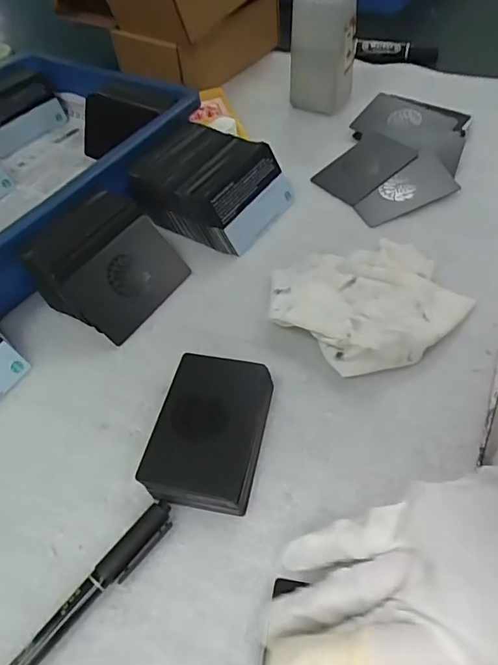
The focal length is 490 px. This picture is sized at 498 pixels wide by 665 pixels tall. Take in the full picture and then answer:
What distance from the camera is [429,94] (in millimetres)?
496

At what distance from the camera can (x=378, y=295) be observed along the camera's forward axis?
33.5 centimetres

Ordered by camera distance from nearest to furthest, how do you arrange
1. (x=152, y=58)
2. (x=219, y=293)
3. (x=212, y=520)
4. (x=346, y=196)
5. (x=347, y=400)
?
(x=212, y=520), (x=347, y=400), (x=219, y=293), (x=346, y=196), (x=152, y=58)

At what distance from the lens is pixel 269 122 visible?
0.529 meters

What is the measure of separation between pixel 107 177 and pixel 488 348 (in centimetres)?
29.7

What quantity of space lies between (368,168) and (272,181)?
9.1cm

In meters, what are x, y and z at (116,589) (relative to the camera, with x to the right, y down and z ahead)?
(-0.066, 0.129, 0.248)

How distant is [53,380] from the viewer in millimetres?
332

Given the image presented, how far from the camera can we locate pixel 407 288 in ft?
1.105

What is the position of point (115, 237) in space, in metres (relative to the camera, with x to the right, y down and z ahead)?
(-0.098, -0.069, 0.362)

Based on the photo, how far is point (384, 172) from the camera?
433 mm

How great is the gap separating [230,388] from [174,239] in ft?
0.569

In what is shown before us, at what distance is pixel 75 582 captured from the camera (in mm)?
251

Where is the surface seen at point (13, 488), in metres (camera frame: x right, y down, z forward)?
(-0.136, 0.090, 0.285)

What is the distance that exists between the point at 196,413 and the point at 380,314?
5.43 inches

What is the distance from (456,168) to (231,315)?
0.245m

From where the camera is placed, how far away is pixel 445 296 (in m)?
0.342

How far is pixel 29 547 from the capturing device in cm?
26.5

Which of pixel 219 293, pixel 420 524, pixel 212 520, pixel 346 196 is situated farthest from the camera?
pixel 346 196

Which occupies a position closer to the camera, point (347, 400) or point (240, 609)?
point (240, 609)

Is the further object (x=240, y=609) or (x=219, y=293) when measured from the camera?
(x=219, y=293)

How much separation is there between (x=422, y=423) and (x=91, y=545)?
0.652 ft
